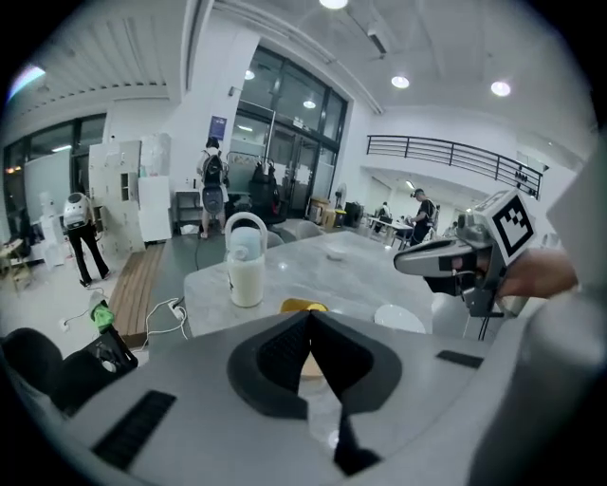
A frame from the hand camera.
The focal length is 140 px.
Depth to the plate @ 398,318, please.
approx. 348 mm
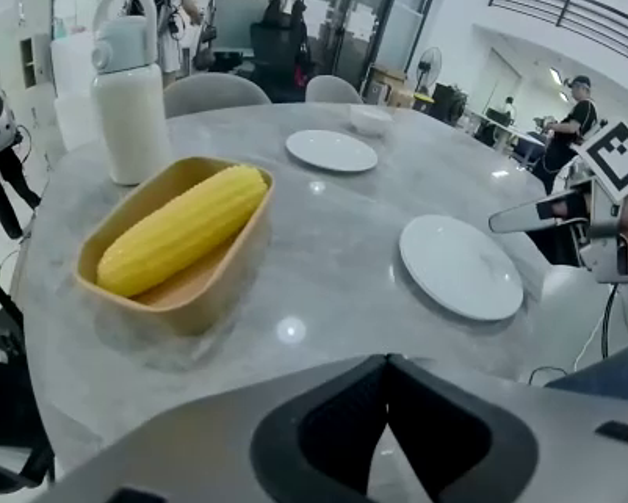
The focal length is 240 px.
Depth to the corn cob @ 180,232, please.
approx. 174 mm
